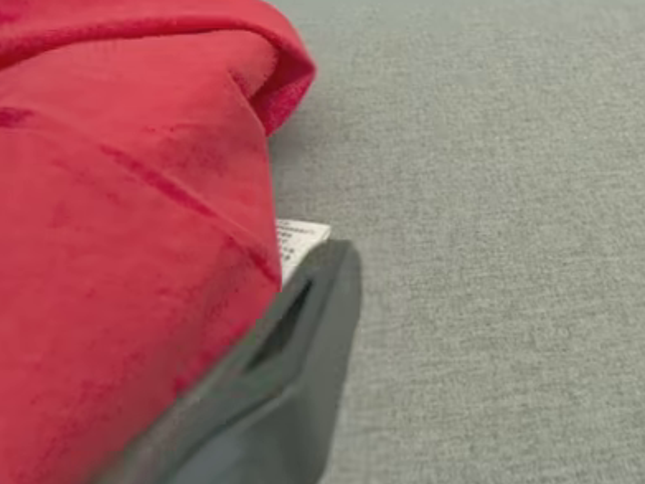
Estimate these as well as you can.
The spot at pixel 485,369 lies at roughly 21.1 centimetres from the camera.
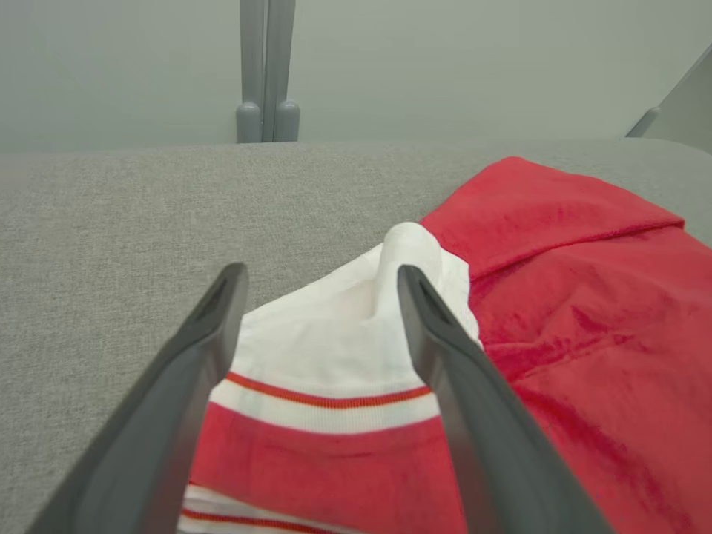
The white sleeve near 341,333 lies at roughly 13.3 centimetres from the camera.
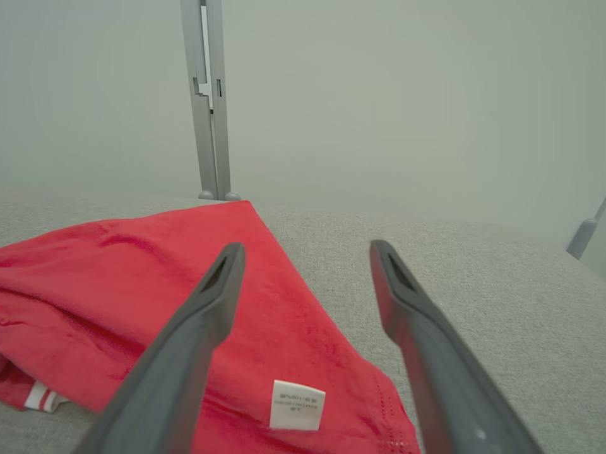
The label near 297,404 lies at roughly 15.4 centimetres from the camera.
